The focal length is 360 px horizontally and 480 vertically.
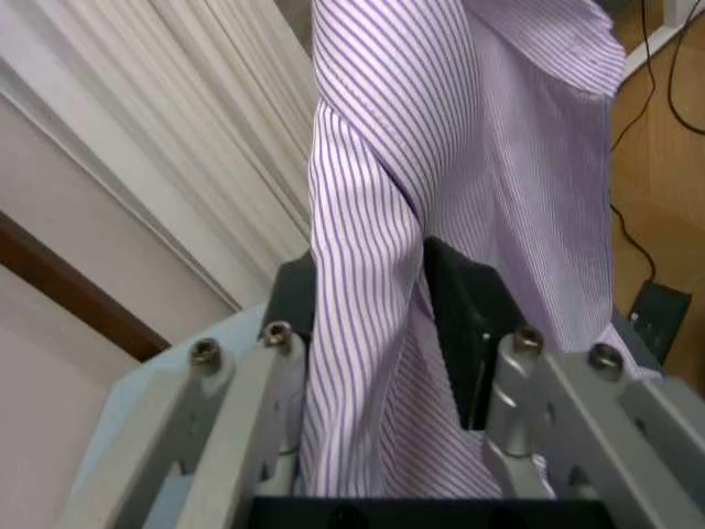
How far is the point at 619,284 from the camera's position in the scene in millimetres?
925

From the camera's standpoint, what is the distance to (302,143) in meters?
1.05
